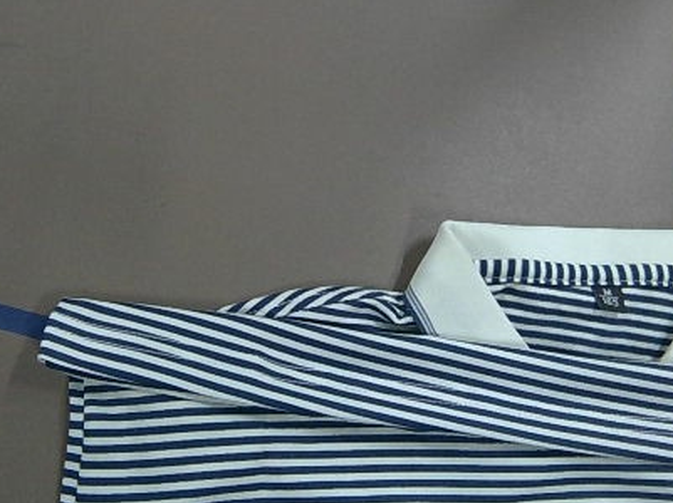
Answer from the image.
the depth at the surface at (79, 183)? -> Close to 0.342 m.
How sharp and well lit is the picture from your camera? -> The picture is a little soft and grainy, with dim but adequate lighting.
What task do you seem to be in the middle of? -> folding a shirt
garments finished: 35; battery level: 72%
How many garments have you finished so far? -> I have finished 35 garments so far.
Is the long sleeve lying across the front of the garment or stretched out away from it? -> lying across the front
If I'm looking through this camera, how far away is the collar at (584, 243)? -> Somewhere near 0.394 m.
